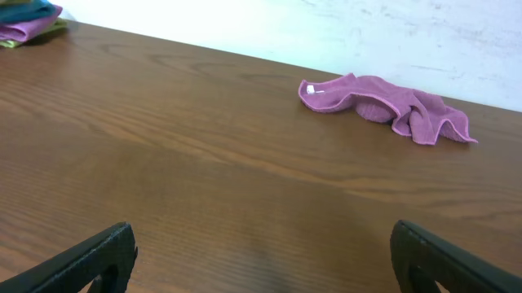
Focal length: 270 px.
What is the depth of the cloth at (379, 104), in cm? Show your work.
True size ≈ 29.6 cm
Opposite edges: (302, 80), (469, 132)
Size in pixels = √((469 - 302)² + (132 - 80)²) = 175 px
Distance = focal length × true size / size in pixels = 270 × 29.6 / 175 = 45.7 cm
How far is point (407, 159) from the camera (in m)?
0.39
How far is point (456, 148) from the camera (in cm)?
42.5
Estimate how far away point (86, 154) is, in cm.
32.0
